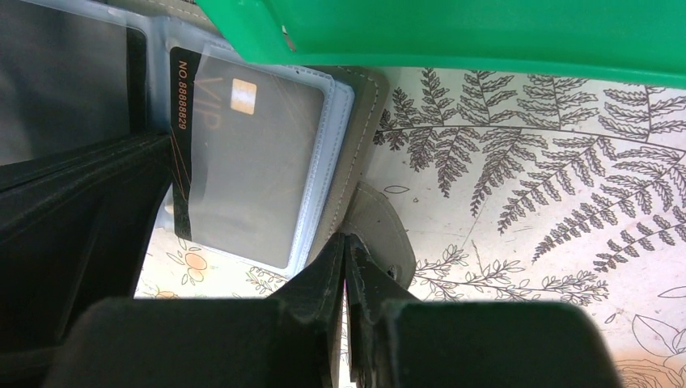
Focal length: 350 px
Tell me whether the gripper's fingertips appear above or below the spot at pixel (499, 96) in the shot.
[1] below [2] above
1
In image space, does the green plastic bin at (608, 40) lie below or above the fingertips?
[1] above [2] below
1
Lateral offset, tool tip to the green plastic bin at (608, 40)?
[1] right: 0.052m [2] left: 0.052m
1
